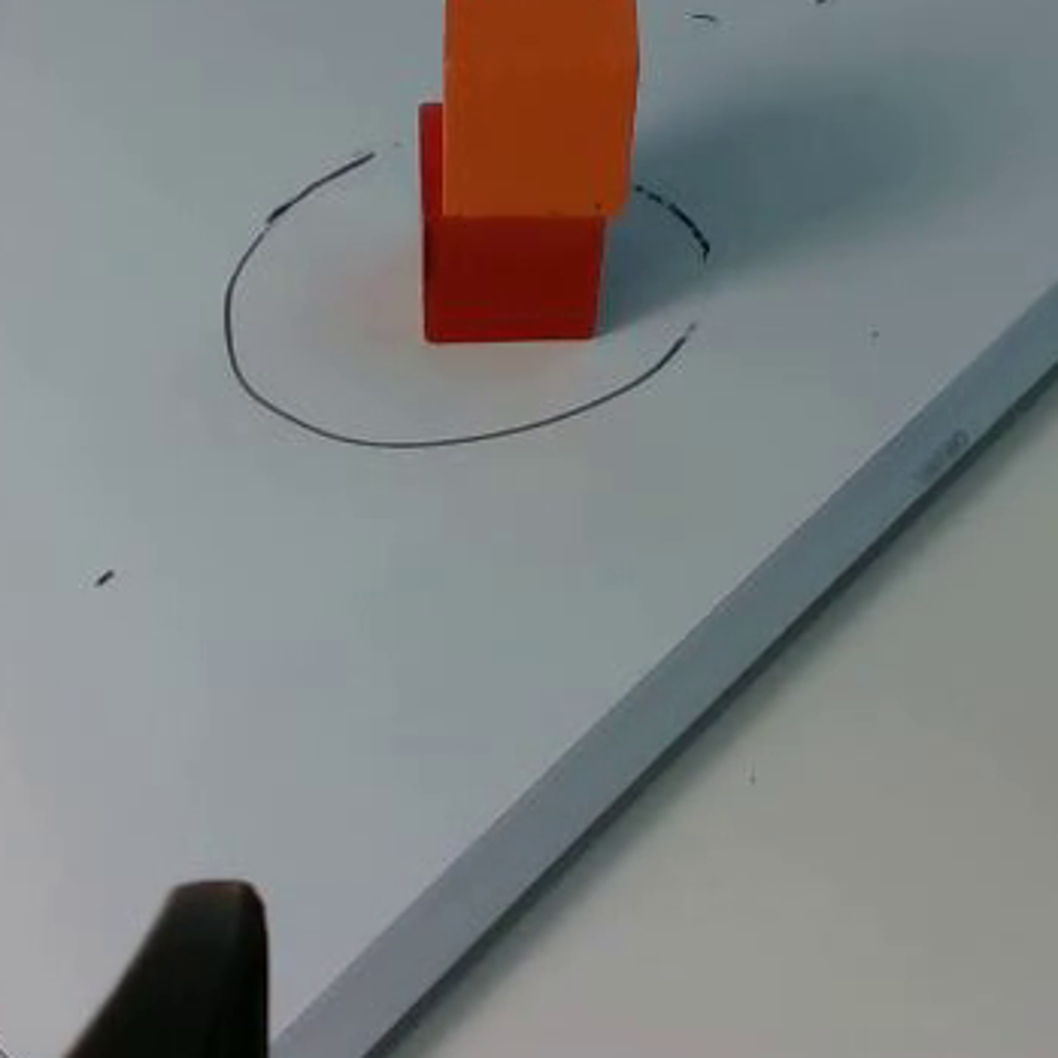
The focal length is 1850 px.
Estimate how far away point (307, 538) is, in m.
0.49
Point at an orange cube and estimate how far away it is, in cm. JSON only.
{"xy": [544, 53], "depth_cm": 46.1}
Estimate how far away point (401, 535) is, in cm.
48.9
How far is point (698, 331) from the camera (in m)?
0.53
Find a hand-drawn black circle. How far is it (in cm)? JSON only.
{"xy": [653, 195], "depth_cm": 57.3}
